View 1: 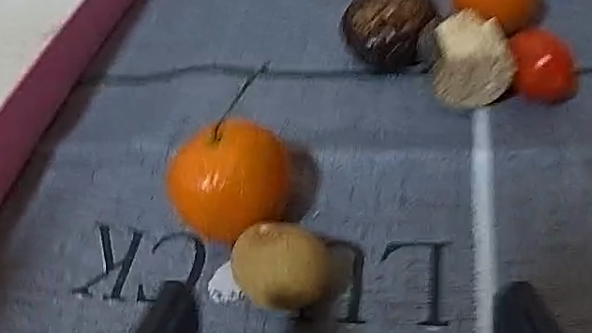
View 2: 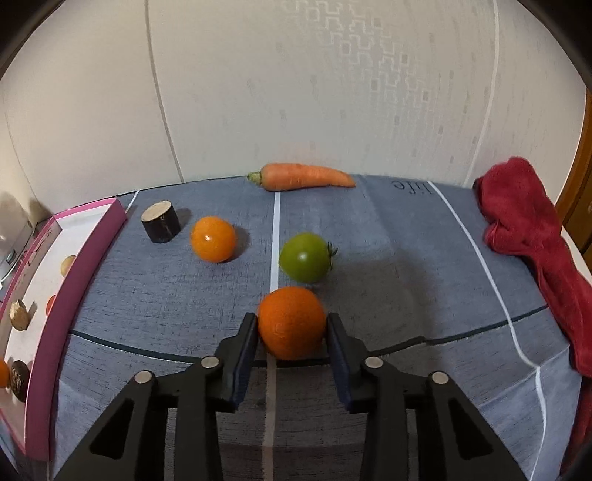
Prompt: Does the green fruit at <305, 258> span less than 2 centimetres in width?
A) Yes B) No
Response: B)

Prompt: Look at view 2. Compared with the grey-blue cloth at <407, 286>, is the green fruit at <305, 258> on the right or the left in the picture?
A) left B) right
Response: A)

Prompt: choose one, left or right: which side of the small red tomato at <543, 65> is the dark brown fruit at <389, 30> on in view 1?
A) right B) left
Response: B)

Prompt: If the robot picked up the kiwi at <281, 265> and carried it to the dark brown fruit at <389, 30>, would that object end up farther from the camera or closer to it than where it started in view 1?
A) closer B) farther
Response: B)

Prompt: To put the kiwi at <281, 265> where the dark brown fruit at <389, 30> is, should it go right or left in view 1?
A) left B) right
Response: B)

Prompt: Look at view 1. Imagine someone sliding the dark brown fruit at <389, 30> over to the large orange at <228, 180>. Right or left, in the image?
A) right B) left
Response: B)

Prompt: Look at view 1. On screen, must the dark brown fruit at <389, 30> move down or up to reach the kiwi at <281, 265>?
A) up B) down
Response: B)

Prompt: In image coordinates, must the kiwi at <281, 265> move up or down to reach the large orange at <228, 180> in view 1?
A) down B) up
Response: B)

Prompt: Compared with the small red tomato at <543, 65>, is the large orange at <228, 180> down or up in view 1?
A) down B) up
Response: A)

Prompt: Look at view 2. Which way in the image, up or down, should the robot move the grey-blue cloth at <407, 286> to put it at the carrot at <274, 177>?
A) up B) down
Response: A)

